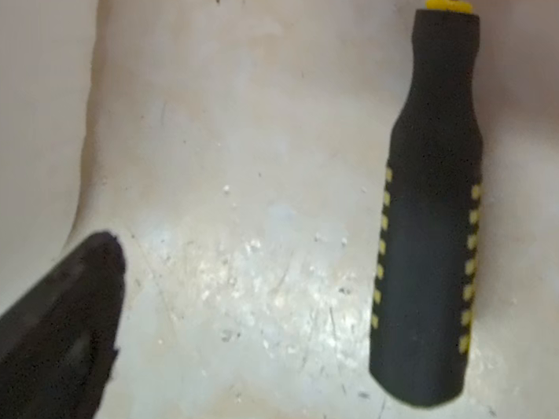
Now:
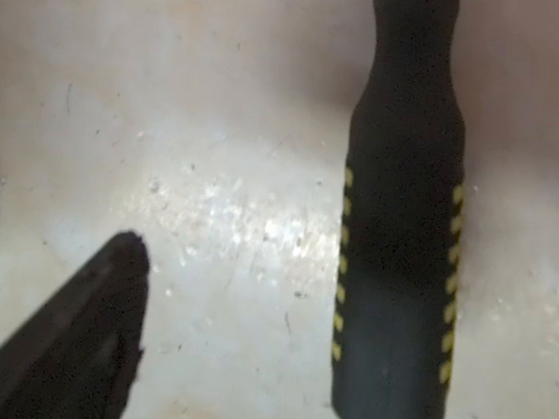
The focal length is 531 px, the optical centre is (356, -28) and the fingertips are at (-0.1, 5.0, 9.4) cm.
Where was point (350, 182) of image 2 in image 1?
[390, 179]
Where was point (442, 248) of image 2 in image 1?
[463, 235]
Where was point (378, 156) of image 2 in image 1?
[412, 158]
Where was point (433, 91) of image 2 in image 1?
[458, 112]
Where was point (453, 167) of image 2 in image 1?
[474, 173]
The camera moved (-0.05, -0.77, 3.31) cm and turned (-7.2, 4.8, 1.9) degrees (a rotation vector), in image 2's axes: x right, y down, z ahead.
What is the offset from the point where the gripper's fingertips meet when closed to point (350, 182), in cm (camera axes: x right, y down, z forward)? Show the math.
Same point in image 1: (390, 179)
Lens distortion: small
With the camera's turn undone = (390, 179) rotated by (7.2, -4.8, -1.9) degrees = (350, 105)
Shift in y = 105 - 182 = -77 px
Pixels from centre = 105 - (-28) = 133 px
Depth = (focal length · move down - pixels from centre · move ahead) / shift = (531 · (-0.77) - 133 · 3.31) / (-77) = (-408.87 - 440.23) / (-77) = -849.1 / (-77) = 11.0 cm
Right of the camera ≈ -0.1 cm
Down from the camera ≈ 4.1 cm
Offset = (right, down, depth) - fingertips = (-0.1, 4.1, 11.0) - (-0.1, 5.0, 9.4) = (0.0, -0.9, 1.6) cm
Between the fingers? no
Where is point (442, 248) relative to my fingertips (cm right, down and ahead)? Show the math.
Same point in image 1: (463, 235)
Lens distortion: small
With the camera's turn undone = (463, 235) rotated by (7.2, -4.8, -1.9) degrees = (420, 151)
Shift in y = 151 - 248 = -97 px
Pixels from centre = 151 - (-28) = 179 px
Depth = (focal length · move down - pixels from centre · move ahead) / shift = (531 · (-0.77) - 179 · 3.31) / (-97) = (-408.87 - 592.49) / (-97) = -1001.36 / (-97) = 10.3 cm
Right of the camera ≈ 1.7 cm
Down from the camera ≈ 5.0 cm
Offset = (right, down, depth) - fingertips = (1.7, 5.0, 10.3) - (-0.1, 5.0, 9.4) = (1.8, 0.0, 0.9) cm
Between the fingers? maybe
